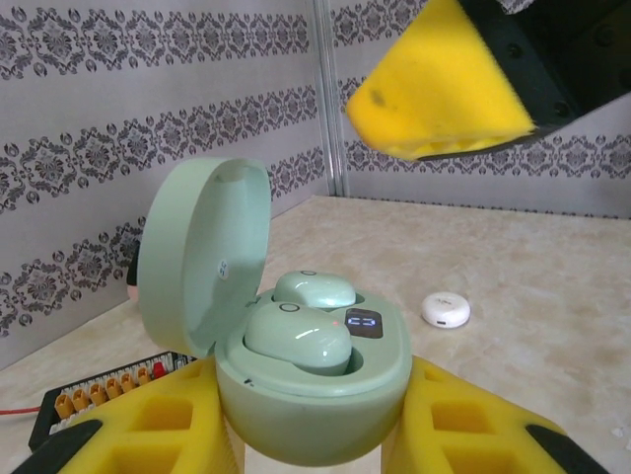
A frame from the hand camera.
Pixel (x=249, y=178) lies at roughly 4 inches from the camera.
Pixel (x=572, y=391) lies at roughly 12 inches from the camera.
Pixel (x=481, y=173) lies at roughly 29 inches from the camera.
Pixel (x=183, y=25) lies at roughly 23 inches from the camera.
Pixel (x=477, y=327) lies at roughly 16 inches from the camera.
